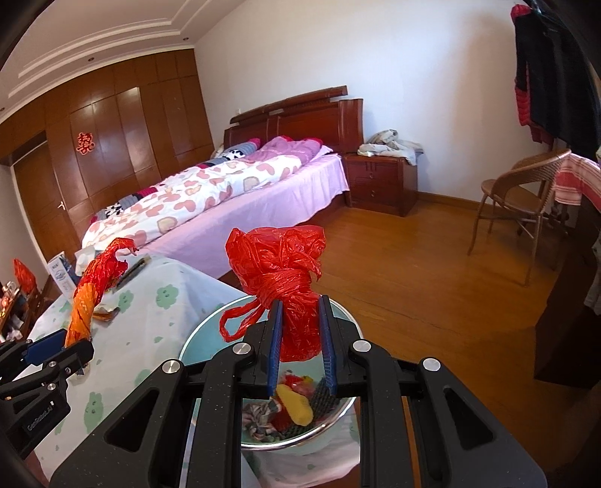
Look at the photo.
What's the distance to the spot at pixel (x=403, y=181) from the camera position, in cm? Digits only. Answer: 153
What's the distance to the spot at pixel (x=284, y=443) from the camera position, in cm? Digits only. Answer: 14
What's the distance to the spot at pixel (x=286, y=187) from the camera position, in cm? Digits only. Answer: 143
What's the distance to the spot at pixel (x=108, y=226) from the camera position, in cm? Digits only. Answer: 102
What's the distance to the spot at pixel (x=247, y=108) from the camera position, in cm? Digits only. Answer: 266
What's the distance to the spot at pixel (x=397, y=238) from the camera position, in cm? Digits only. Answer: 145
